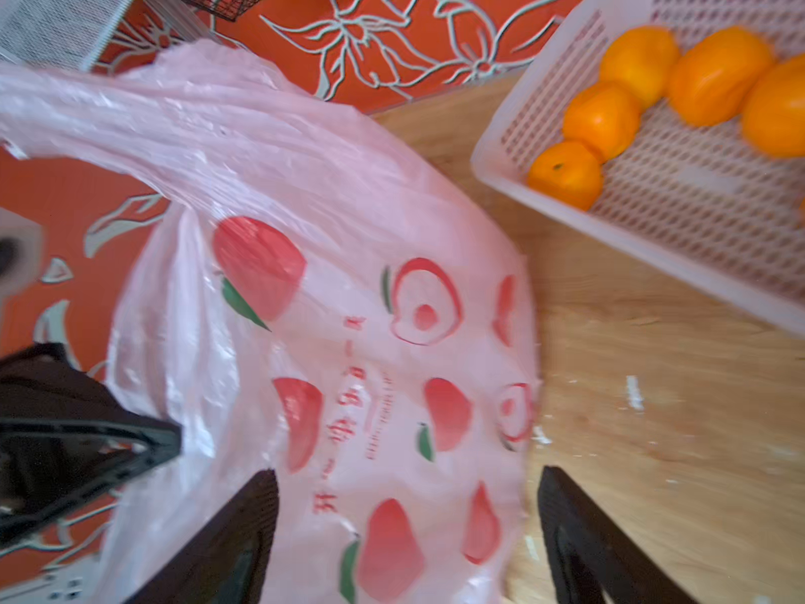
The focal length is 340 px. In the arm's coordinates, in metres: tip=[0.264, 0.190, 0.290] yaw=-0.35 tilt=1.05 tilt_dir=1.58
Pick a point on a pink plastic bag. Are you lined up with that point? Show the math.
Pink plastic bag: at (325, 325)
Spot straight below the gripper: (577, 487)
Error right in the image ≈ -0.078 m
Error up in the image ≈ 0.074 m
Image right, in the arm's axes = (cos(yaw), sin(yaw)) = (cos(-0.35), sin(-0.35)) = (0.939, -0.343)
Image up, in the arm's axes = (-sin(yaw), cos(yaw)) = (0.343, 0.939)
Move = error right × image right + error up × image up = -0.078 × (0.939, -0.343) + 0.074 × (0.343, 0.939) = (-0.048, 0.096) m
Goal = tip + move = (0.264, 0.190) + (-0.048, 0.096) = (0.216, 0.286) m
Length of the move = √((-0.048)² + 0.096²) = 0.107 m
Lined up (within 0.02 m)? 0.107 ≥ 0.02, so no
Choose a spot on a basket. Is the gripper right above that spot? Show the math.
Basket: at (697, 206)
Spot straight below the gripper: (577, 487)
Error right in the image ≈ 0.155 m
Error up in the image ≈ 0.222 m
Image right, in the arm's axes = (cos(yaw), sin(yaw)) = (cos(-0.35), sin(-0.35)) = (0.939, -0.343)
Image up, in the arm's axes = (-sin(yaw), cos(yaw)) = (0.343, 0.939)
Move = error right × image right + error up × image up = 0.155 × (0.939, -0.343) + 0.222 × (0.343, 0.939) = (0.222, 0.155) m
Goal = tip + move = (0.264, 0.190) + (0.222, 0.155) = (0.486, 0.345) m
Length of the move = √(0.222² + 0.155²) = 0.271 m
Lined up (within 0.02 m)? 0.271 ≥ 0.02, so no
